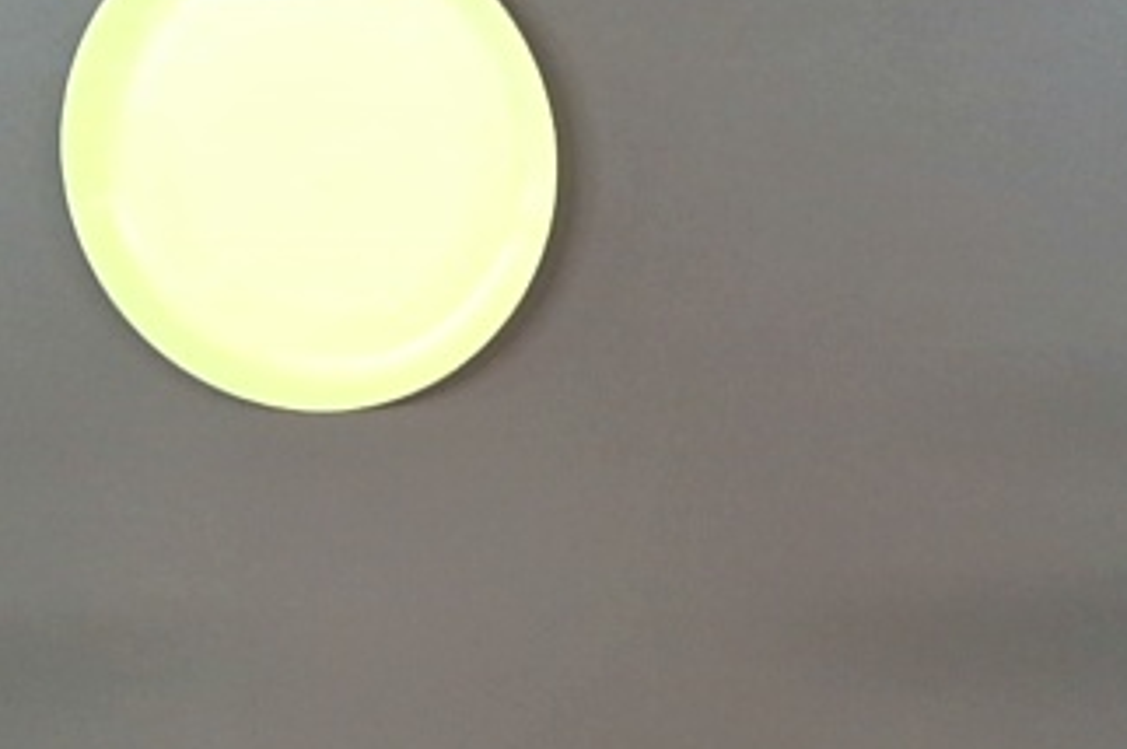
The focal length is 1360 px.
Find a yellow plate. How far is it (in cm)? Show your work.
Position in the image: (302, 127)
Opposite edges: (61, 154), (554, 154)
Size in pixels = 554 − 61 = 493 px
True size ≈ 18.6 cm
Distance from the camera = focal length × true size / size in pixels = 1360 × 18.6 / 493 = 51.3 cm
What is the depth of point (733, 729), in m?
0.583
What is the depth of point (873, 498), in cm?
55.1
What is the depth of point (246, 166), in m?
0.517
